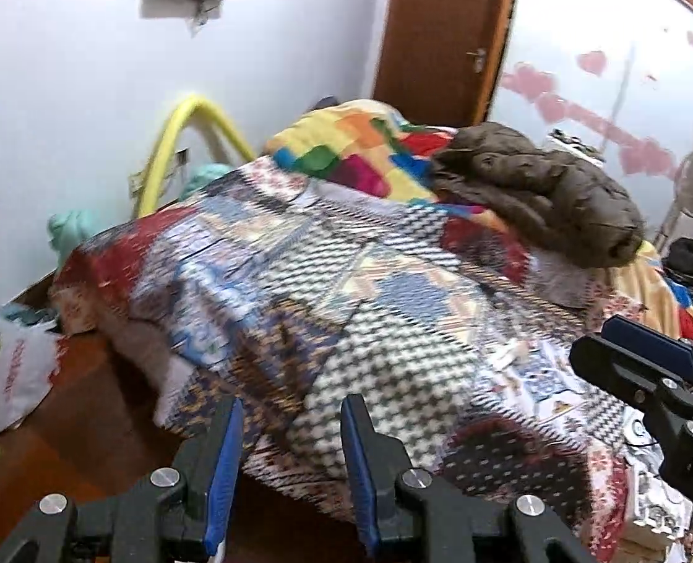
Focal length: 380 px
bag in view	Yes.
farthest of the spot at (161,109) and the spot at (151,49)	The spot at (161,109).
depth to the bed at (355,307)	55.0 cm.
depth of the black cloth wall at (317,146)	No black cloth wall visible.
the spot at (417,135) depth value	116.5 cm.
